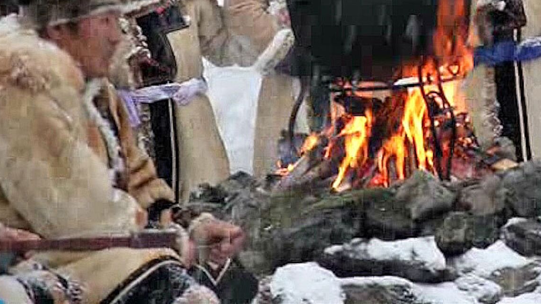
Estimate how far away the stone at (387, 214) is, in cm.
1031.2
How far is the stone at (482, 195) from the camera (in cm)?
1056.2
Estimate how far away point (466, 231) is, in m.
10.219
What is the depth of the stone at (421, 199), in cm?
1040.6
